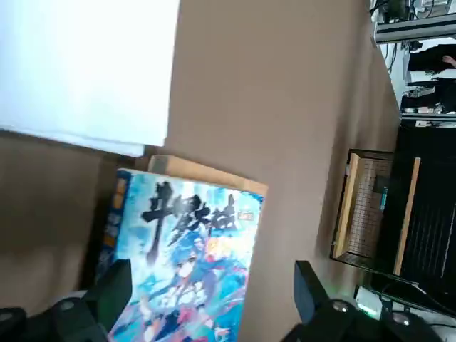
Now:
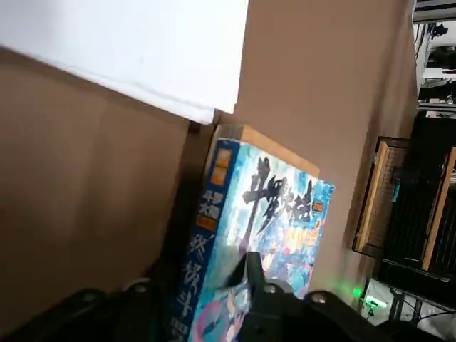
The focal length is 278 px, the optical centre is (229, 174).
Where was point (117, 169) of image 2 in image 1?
[55, 197]
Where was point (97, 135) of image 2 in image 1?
[36, 173]
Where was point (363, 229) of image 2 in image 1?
[339, 238]
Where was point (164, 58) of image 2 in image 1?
[93, 110]
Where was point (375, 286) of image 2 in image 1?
[364, 294]
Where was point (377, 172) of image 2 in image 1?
[351, 183]
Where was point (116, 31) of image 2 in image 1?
[47, 97]
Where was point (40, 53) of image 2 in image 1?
out of view
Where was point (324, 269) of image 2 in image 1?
hidden
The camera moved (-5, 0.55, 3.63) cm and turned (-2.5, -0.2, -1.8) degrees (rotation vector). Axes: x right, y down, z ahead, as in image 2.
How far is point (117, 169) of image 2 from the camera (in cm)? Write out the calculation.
In image 1: (55, 197)
Lens distortion: small
Corrected for the turn = (55, 197) rotated by (2.5, 0.2, 1.8) degrees = (56, 179)
Disparity in x = 56 - 117 = -61 px
Pixels from centre = 56 - 229 = -173 px
Depth = (focal length * move right - pixels from centre * move ahead) / disparity = (278 * (-5) - (-173) * 3.63) / (-61) = (-1390 - (-627.99)) / (-61) = -762.01 / (-61) = 12.5 cm
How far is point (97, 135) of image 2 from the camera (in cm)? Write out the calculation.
In image 1: (36, 173)
Lens distortion: small
Corrected for the turn = (36, 173) rotated by (2.5, 0.2, 1.8) degrees = (37, 155)
Disparity in x = 37 - 97 = -60 px
Pixels from centre = 37 - 229 = -192 px
Depth = (focal length * move right - pixels from centre * move ahead) / disparity = (278 * (-5) - (-192) * 3.63) / (-60) = (-1390 - (-696.96)) / (-60) = -693.04 / (-60) = 11.6 cm
